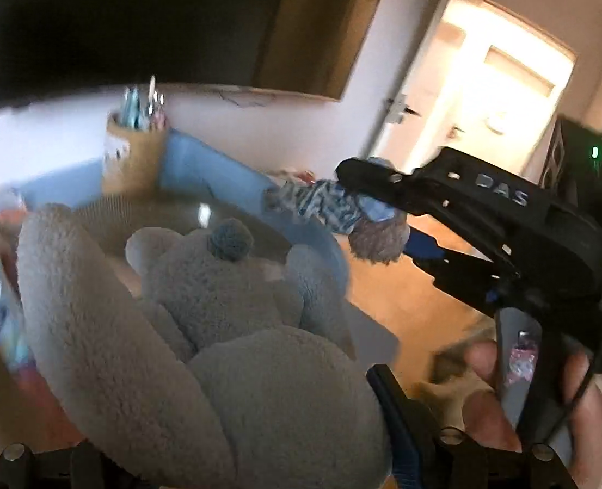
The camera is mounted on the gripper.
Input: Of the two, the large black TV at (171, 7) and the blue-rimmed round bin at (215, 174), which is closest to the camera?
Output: Should be the large black TV.
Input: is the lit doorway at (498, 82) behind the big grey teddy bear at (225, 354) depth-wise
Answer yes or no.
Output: Yes
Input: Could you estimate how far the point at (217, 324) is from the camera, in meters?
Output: The camera is 0.085 m from the point at (217, 324).
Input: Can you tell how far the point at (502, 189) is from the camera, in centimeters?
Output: Estimated at 12.9 cm.
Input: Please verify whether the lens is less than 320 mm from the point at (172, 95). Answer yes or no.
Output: No
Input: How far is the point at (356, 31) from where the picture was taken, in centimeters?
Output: Its depth is about 82.2 cm.
